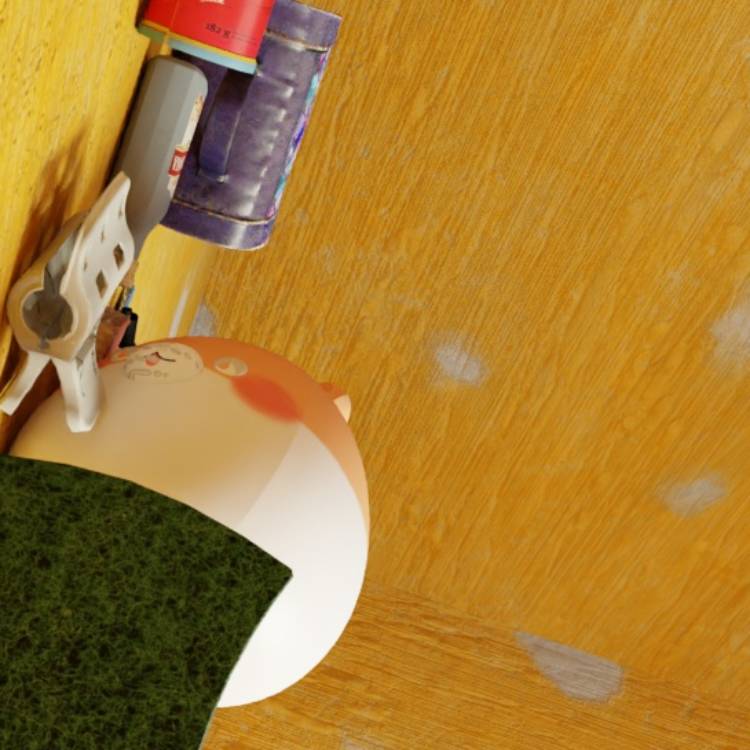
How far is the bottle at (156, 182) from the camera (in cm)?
92.9
